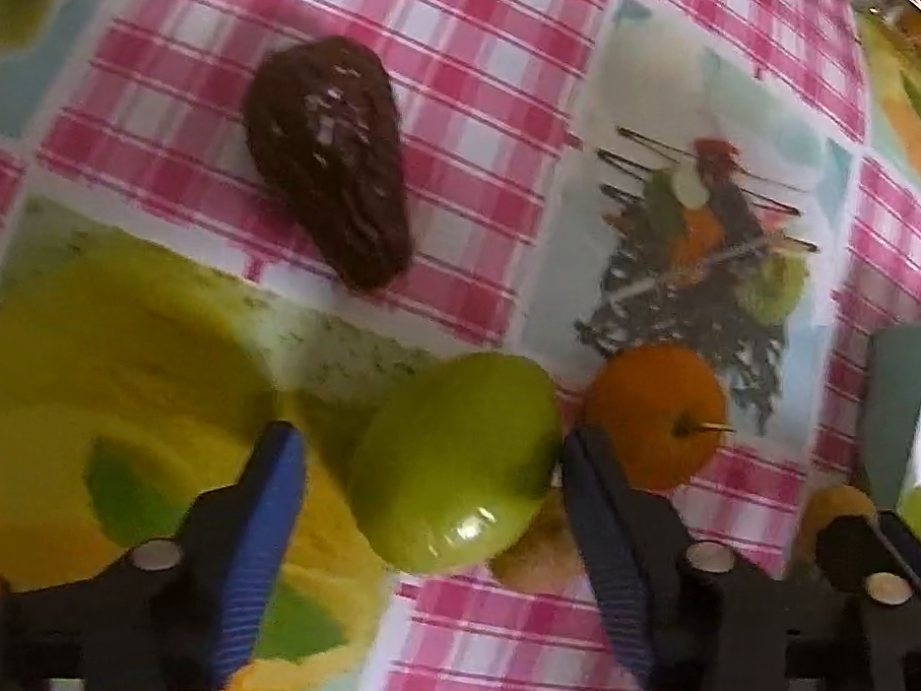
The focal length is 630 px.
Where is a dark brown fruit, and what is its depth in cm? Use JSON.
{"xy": [323, 117], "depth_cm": 11.7}
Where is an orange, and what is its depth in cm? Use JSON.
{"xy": [656, 401], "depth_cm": 13.2}
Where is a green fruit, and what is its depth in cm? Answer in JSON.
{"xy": [458, 452], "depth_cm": 10.9}
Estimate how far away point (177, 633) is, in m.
0.065
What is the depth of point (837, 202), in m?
0.194
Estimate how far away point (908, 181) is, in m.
0.208
